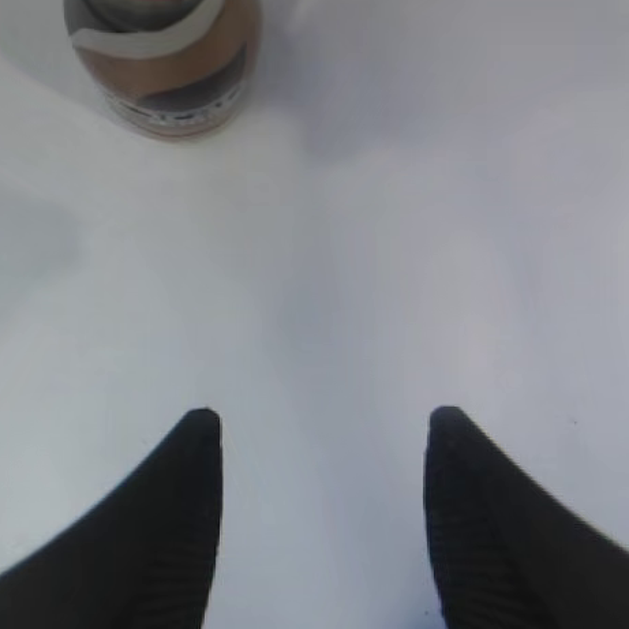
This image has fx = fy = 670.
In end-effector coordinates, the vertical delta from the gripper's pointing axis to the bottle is 6.7 centimetres up.
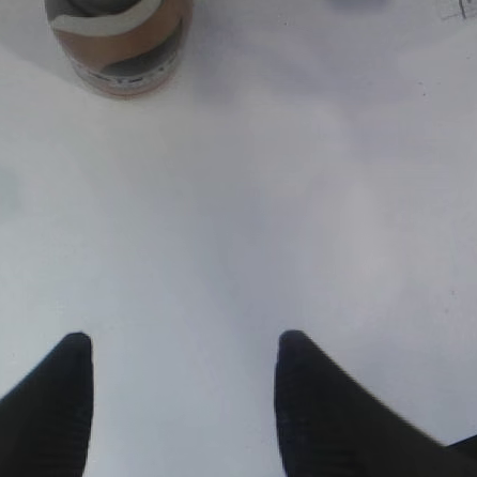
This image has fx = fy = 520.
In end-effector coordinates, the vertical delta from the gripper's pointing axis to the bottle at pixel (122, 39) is 6.9 centimetres up.
